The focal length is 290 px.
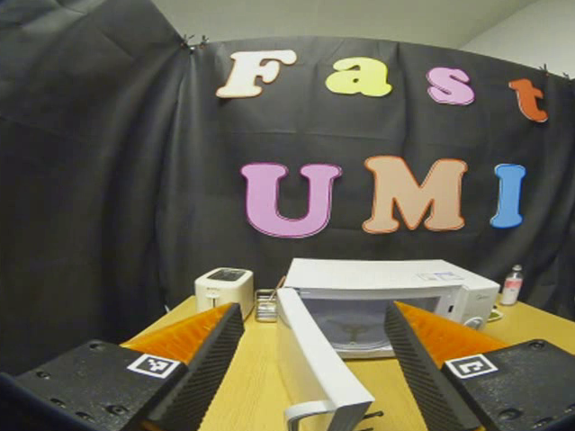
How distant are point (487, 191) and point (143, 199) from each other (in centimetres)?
115.3

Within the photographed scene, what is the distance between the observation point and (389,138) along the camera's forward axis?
84.5 cm

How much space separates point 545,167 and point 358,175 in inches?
28.21

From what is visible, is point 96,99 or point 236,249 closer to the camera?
point 96,99

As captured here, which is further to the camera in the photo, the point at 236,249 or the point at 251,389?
the point at 236,249

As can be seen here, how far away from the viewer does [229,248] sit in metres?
0.92

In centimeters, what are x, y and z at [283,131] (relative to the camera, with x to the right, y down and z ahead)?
(-1.9, -30.6, 89.1)

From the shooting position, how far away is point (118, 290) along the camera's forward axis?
750 millimetres

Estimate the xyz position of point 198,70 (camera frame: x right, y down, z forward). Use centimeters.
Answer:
(-34.3, -59.1, 89.2)

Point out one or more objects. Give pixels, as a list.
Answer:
- white toaster [224, 289]
- small metal holder [265, 305]
- door [318, 368]

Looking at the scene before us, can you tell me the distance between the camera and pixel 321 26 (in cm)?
135.4

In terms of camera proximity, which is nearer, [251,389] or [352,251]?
[251,389]

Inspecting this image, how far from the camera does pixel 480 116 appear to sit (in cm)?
78.4

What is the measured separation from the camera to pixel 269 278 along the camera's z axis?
0.91 meters

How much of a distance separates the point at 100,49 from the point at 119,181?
0.47m

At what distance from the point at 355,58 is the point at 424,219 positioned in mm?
677

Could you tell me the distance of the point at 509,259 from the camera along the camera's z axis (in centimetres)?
75.4

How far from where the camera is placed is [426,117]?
2.687 feet
